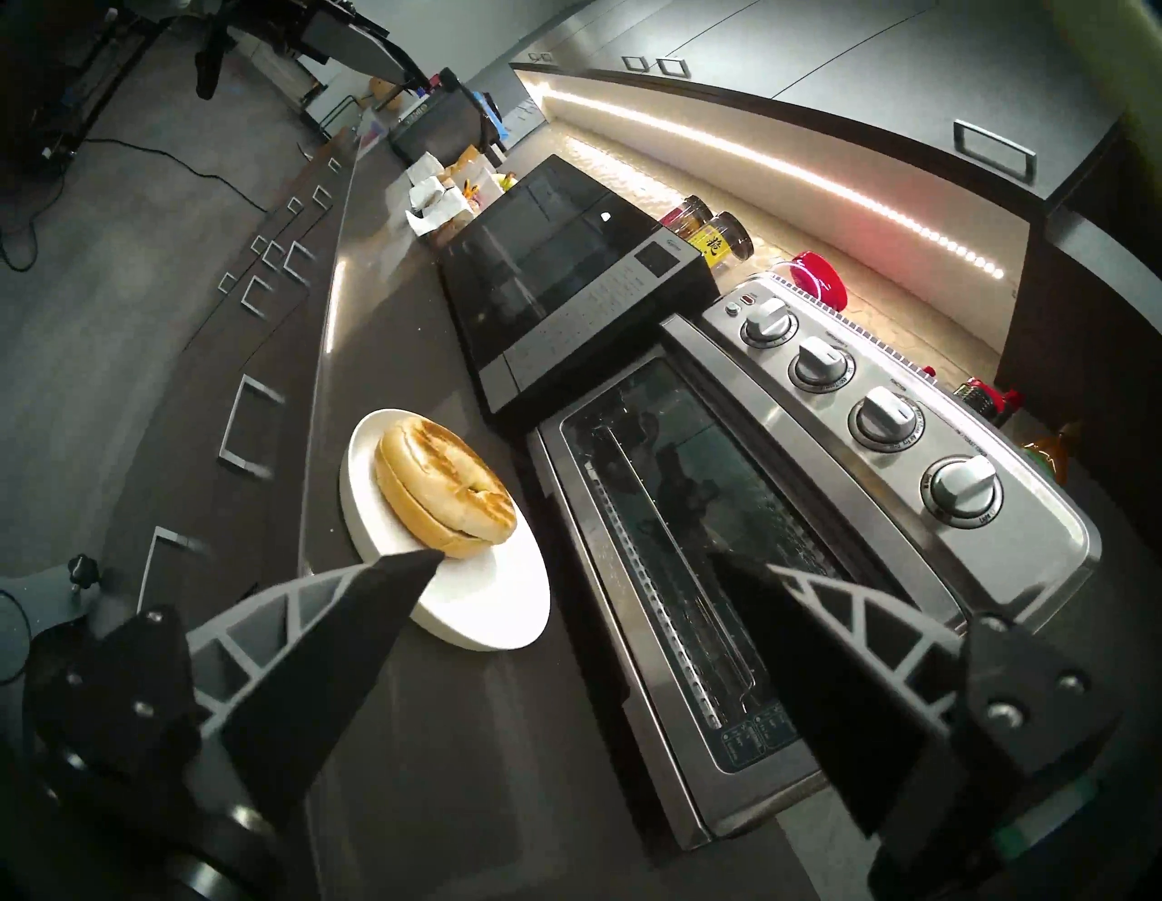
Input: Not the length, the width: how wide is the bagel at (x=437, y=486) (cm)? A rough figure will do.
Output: Around 10 cm, I'd say.
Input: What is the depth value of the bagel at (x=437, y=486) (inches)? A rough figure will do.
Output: 10 in or so.
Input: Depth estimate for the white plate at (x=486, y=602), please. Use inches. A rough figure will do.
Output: The white plate at (x=486, y=602) sits about 11 in away.
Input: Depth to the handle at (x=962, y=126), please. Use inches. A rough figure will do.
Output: Estimated at 15 in.
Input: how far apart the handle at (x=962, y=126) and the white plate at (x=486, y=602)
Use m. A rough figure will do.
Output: Roughly 0.67 m.
